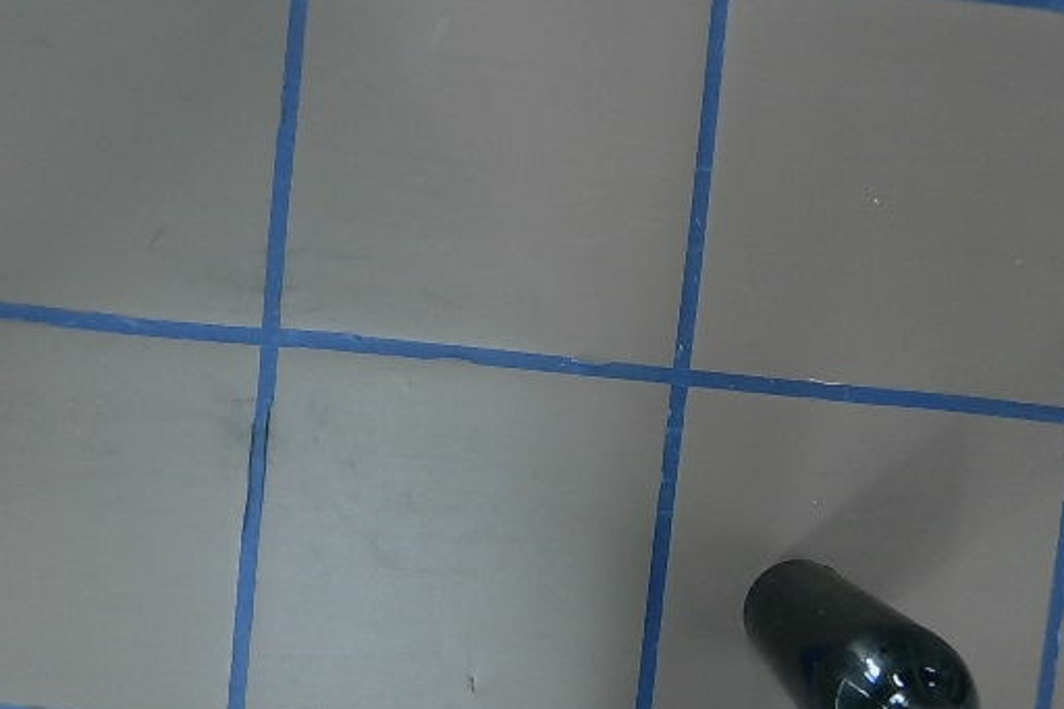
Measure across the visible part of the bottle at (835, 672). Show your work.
True span ≈ 6.3 cm
Endpoints: (798, 704), (903, 616)
Span in the image = sqrt((903 - 798)^2 + (704 - 616)^2) = 137 px
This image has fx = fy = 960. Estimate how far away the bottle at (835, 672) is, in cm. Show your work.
Depth = focal length * true span / span in the image = 960 * 6.3 / 137 = 44.1 cm
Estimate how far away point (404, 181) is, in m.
0.554
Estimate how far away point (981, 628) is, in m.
0.573
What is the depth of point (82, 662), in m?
0.564
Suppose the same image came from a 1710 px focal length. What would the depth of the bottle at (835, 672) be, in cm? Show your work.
Depth = focal length * true span / span in the image = 1710 * 6.3 / 137 = 78.6 cm
